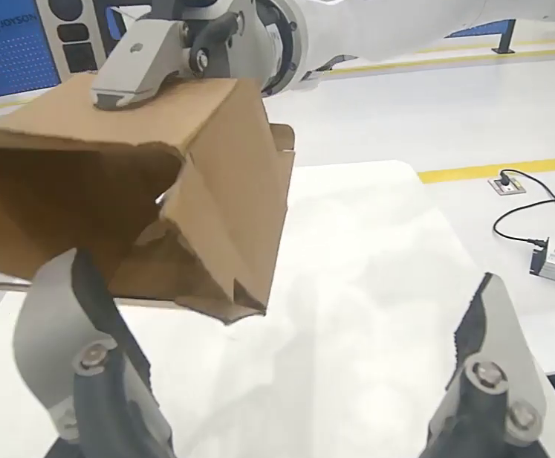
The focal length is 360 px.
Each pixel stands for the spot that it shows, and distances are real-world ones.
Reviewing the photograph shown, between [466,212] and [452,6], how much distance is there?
126.6cm

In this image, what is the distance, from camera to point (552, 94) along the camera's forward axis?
2172 millimetres

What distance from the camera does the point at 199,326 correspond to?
390 mm

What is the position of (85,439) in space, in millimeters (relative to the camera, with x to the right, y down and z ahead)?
(-37, 41, 66)

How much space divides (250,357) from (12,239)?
0.261 m

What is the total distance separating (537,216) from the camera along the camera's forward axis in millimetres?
1329

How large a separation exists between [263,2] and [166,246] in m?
0.172

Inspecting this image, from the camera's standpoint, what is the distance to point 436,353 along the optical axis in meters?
0.338

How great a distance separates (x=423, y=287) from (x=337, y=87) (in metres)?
2.496

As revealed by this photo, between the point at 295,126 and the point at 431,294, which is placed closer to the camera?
the point at 431,294

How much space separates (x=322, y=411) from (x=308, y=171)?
0.417 meters

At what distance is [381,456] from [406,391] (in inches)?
2.52

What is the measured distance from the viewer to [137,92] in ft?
0.453

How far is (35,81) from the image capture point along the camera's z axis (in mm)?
2921

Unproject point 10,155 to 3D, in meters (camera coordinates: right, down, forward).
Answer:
(-0.099, -0.027, 0.136)

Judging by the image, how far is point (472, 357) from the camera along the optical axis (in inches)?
3.16

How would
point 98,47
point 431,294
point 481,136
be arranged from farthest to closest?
point 481,136, point 431,294, point 98,47

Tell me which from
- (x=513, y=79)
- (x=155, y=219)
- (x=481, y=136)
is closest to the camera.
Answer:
(x=155, y=219)

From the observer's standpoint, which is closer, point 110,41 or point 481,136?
point 110,41

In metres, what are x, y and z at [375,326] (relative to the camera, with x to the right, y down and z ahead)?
(0.105, 0.104, 0.369)

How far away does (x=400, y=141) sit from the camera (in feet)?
6.242

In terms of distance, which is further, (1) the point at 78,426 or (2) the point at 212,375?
(2) the point at 212,375

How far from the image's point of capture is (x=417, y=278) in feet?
1.366
